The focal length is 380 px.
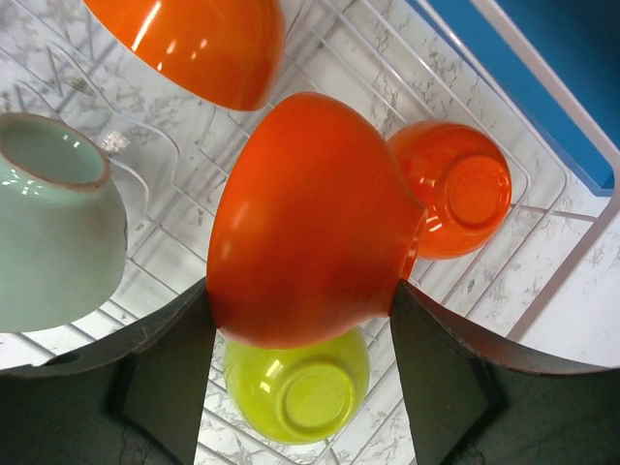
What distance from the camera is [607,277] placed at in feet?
1.26

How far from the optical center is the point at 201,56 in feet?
0.58

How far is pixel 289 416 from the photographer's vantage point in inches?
9.31

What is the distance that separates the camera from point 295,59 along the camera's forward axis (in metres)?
0.29

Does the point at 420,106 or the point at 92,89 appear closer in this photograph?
the point at 92,89

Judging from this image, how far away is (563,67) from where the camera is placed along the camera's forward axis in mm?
332

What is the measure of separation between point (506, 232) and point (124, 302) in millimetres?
335

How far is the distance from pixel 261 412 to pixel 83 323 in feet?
0.50

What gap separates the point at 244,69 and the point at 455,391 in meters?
0.17

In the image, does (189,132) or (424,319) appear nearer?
(424,319)

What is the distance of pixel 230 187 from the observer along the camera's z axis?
11.9 centimetres

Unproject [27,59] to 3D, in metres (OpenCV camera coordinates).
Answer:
(-0.191, -0.118, 0.255)

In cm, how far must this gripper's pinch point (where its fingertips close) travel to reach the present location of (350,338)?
12.4

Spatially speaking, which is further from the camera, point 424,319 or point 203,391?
point 203,391

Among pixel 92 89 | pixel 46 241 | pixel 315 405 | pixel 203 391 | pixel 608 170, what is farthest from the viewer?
pixel 608 170

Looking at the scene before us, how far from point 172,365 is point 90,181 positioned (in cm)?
12.5

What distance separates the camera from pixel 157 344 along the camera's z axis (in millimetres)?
87

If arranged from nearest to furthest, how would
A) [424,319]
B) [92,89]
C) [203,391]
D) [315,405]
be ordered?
[424,319] → [203,391] → [315,405] → [92,89]

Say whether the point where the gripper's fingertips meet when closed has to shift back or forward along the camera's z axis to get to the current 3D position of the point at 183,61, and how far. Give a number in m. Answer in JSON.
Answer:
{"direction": "forward", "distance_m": 0.026}

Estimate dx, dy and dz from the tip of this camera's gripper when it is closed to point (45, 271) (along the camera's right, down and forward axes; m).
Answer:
(-0.117, -0.003, 0.021)

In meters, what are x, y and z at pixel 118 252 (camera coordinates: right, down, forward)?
(-0.103, 0.010, 0.204)

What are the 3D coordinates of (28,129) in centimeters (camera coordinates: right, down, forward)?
(-12.8, -4.8, 17.2)

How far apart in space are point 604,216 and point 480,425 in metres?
0.23

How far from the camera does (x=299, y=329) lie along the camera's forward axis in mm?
134

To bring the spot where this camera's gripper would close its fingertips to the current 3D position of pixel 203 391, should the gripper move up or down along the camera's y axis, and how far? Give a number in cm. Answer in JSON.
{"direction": "down", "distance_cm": 3.1}

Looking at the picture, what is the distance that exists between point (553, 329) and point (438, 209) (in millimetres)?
234

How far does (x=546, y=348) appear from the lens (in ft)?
1.24
